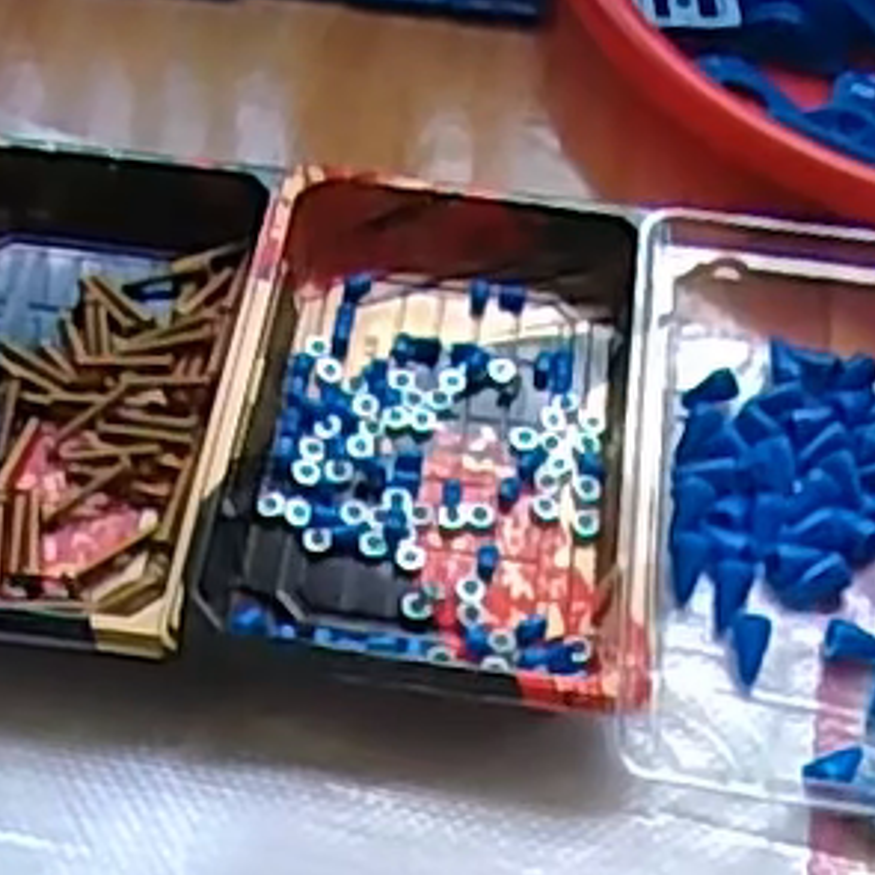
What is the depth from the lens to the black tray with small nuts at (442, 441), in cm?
44.2
